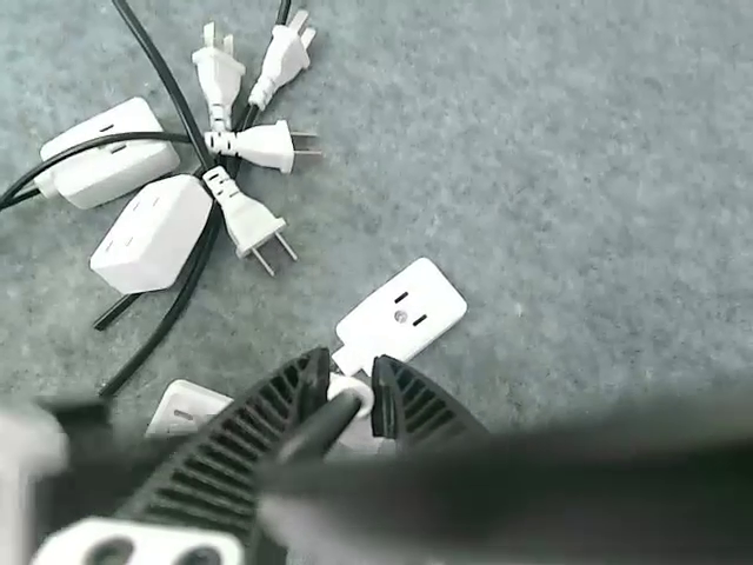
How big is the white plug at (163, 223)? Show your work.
True size ≈ 5.5 cm
Opposite edges: (118, 290), (195, 178)
Size in the image = sqrt((195 - 118)^2 + (290 - 178)^2) = 136 px
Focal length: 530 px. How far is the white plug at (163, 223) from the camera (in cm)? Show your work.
Depth = focal length * true size / size in the image = 530 * 5.5 / 136 = 21.4 cm
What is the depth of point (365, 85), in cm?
28.3
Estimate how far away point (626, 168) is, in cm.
27.6
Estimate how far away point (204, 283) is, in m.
0.239
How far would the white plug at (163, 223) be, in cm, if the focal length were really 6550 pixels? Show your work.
Depth = focal length * true size / size in the image = 6550 * 5.5 / 136 = 264.9 cm
